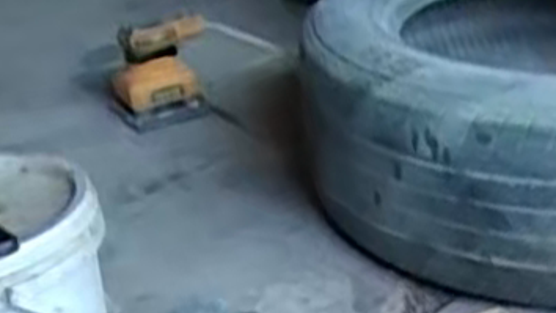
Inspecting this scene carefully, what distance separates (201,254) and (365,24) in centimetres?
28.5

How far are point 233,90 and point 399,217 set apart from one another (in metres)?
0.469

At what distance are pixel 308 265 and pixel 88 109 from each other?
21.80 inches

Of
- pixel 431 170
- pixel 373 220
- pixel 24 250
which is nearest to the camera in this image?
pixel 24 250

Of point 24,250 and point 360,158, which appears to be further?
point 360,158

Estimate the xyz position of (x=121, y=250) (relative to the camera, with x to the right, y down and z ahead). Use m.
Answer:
(-0.155, 0.094, 1.075)

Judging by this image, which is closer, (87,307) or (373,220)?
(87,307)

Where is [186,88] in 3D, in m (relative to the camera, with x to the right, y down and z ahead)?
(-0.113, -0.083, 1.332)

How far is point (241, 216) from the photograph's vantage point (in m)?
1.132

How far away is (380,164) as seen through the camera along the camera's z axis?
92.7 cm

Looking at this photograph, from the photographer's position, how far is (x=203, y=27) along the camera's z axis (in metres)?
1.355

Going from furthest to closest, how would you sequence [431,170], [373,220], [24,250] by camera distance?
1. [373,220]
2. [431,170]
3. [24,250]

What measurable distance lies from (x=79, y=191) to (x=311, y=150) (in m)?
0.358

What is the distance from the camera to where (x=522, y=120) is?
2.676 ft

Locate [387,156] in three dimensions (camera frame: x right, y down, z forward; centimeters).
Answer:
(9.4, 0.0, 90.9)

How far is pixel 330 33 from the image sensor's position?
3.331 ft

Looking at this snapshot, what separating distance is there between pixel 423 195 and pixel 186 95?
1.614 feet

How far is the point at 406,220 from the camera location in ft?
3.134

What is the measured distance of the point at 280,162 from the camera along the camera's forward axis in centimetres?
119.8

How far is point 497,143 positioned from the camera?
832 mm

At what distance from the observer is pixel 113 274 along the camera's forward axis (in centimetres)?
103.9

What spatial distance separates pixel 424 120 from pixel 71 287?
0.309 m

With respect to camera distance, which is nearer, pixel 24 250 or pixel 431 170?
pixel 24 250
